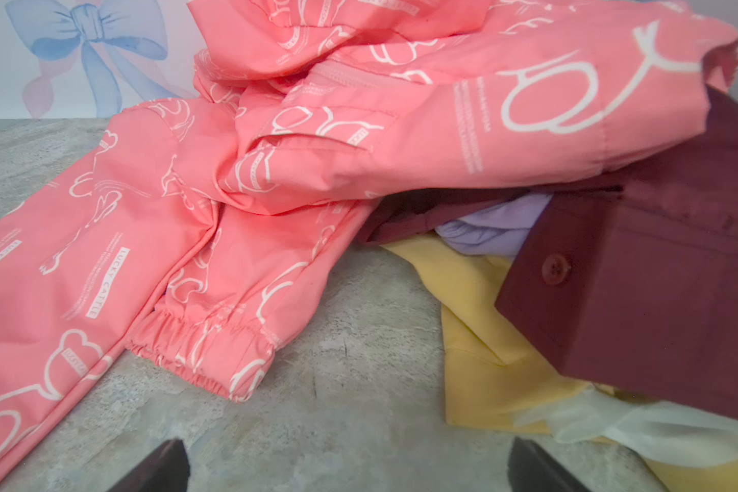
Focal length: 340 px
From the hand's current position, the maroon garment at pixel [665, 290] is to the right.
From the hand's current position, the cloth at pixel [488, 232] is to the right.
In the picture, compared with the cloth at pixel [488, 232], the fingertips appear lower.
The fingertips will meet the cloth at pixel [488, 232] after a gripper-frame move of 7.1 centimeters right, 2.4 centimeters up and 9.5 centimeters forward.
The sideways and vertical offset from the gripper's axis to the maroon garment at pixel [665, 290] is 10.4 centimeters right and 3.1 centimeters up.
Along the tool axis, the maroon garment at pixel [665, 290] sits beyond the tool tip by 3.2 centimeters.
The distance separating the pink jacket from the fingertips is 12.9 centimeters.
